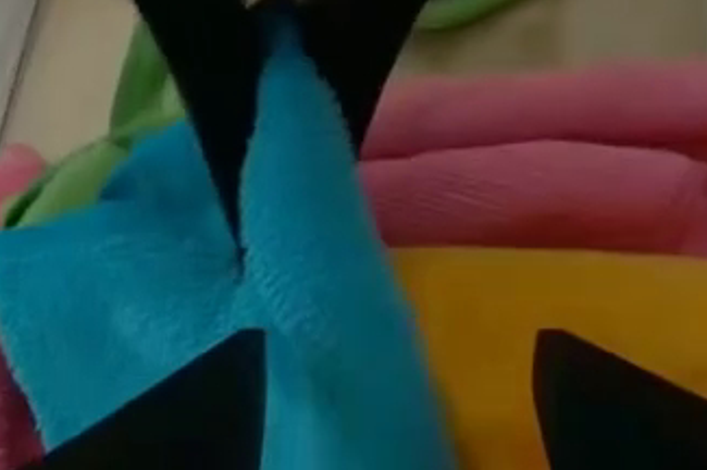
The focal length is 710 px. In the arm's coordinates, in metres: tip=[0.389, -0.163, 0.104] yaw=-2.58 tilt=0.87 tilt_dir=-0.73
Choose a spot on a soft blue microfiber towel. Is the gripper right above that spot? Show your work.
Soft blue microfiber towel: pixel (349, 425)
Spot straight below the gripper: (412, 368)
Error right in the picture ≈ -0.010 m
Error up in the picture ≈ -0.009 m
Picture right, in the arm's axes = (cos(yaw), sin(yaw)) = (cos(-2.58), sin(-2.58)) = (-0.846, -0.533)
Picture up, in the arm's axes = (-sin(yaw), cos(yaw)) = (0.533, -0.846)
Move = error right × picture right + error up × picture up = -0.010 × (-0.846, -0.533) + (-0.009) × (0.533, -0.846) = (0.004, 0.013) m
Goal = tip + move = (0.389, -0.163) + (0.004, 0.013) = (0.393, -0.150) m
Length of the move = √(0.004² + 0.013²) = 0.014 m
Lined up (within 0.02 m)? 0.014 < 0.02, so yes
